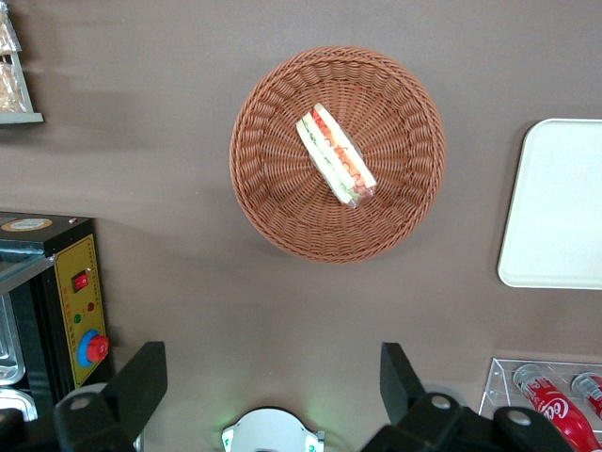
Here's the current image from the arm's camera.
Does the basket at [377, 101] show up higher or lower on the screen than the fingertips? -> Higher
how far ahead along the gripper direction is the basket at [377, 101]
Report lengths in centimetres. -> 37.8 cm
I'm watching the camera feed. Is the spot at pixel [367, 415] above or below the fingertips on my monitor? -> Below
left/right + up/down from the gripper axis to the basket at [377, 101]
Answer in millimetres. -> Right: 118 mm, up: 173 mm
